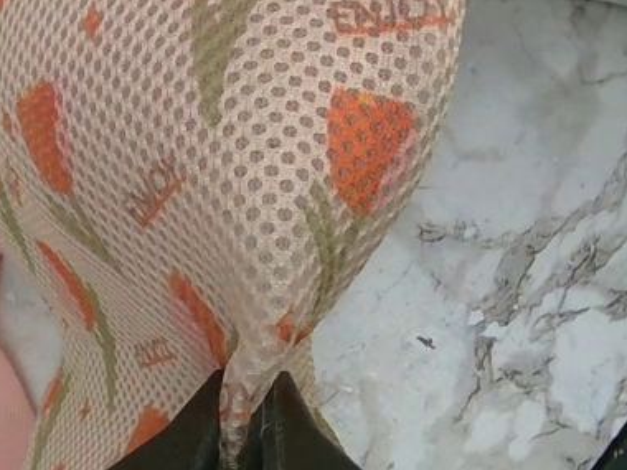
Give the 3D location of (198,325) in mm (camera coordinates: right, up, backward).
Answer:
(-22, -18, -136)

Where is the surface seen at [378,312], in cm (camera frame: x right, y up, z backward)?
(2.7, -3.3, -29.7)

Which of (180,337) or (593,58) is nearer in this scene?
(180,337)

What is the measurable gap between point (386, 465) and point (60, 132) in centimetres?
19.4

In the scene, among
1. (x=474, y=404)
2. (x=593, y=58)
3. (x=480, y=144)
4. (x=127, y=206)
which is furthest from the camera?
(x=593, y=58)

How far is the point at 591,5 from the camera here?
36.8 centimetres

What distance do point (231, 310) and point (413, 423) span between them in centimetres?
18.9

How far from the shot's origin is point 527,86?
0.346 meters

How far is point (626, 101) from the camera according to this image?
0.360 meters

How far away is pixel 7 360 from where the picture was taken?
9.74 inches

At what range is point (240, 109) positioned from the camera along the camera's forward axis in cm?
12.1

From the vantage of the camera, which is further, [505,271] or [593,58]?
[593,58]

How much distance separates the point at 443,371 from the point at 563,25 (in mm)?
182

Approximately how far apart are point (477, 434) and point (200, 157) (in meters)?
0.217

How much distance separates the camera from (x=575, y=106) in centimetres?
35.0

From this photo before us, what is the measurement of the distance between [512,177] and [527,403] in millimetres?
101

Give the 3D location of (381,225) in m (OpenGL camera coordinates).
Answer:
(0.012, 0.002, -0.129)

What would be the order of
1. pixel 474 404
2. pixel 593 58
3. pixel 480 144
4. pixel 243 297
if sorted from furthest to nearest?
pixel 593 58 → pixel 480 144 → pixel 474 404 → pixel 243 297

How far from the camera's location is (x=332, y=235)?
0.119 metres

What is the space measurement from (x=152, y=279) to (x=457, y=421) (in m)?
0.191

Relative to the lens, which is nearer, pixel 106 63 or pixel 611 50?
pixel 106 63

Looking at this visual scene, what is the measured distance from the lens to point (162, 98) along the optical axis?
0.130 metres

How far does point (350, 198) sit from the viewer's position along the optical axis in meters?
0.121
